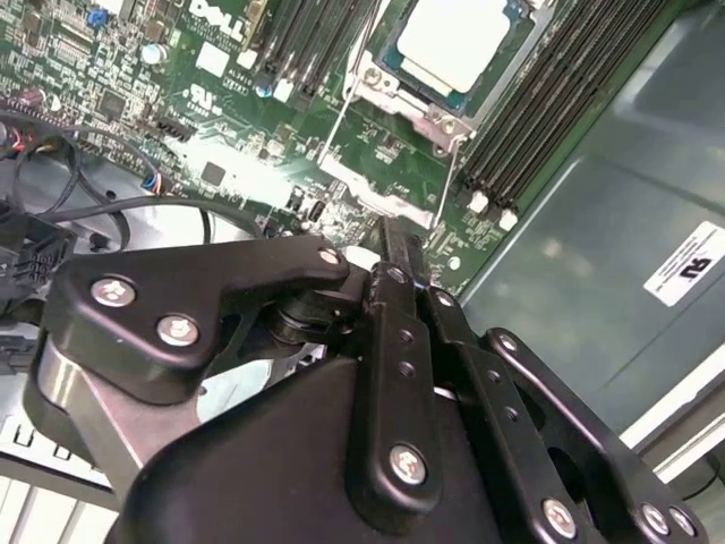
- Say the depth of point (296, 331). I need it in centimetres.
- Roughly 11.0 cm.
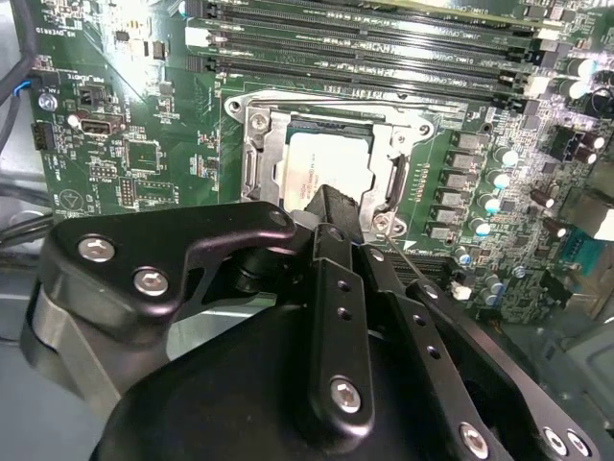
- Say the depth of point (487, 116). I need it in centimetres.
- Roughly 19.1 cm.
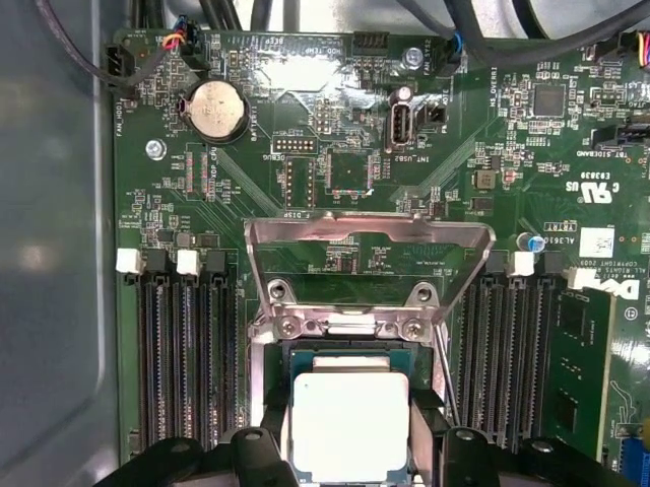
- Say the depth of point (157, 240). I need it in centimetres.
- Roughly 15.4 cm.
